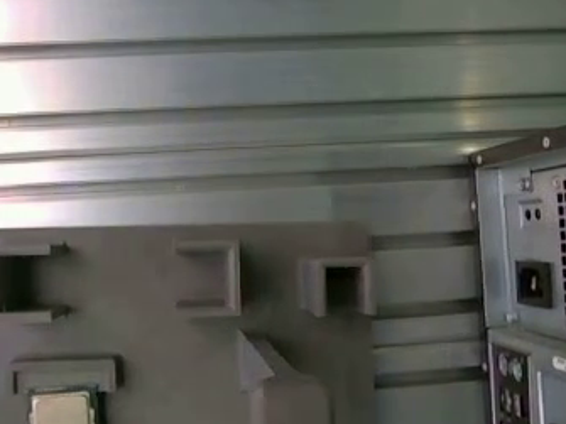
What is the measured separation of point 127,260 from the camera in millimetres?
365

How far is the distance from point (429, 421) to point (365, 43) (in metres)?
0.22

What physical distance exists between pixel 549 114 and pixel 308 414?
0.878 ft

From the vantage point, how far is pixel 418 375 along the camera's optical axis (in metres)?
0.40

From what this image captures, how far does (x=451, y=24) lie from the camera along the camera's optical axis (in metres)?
0.41

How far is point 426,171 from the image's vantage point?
400mm

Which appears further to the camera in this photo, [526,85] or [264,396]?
[526,85]

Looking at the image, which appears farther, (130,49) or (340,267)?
(130,49)

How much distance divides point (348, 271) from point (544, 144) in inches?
4.54

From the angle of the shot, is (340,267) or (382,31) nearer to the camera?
(340,267)

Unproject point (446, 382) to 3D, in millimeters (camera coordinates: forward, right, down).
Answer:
(397, 95, 100)

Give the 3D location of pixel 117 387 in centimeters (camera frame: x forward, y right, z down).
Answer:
(36.0, -9.1, 9.6)

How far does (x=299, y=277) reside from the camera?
0.38 metres

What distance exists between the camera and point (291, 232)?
0.38 metres

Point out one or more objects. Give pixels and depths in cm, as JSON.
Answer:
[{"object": "cpu", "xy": [59, 423], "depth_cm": 34.2}]

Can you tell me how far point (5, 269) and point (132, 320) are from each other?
0.239 ft

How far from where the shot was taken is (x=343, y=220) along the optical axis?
1.268 feet

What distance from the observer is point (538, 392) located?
13.25 inches
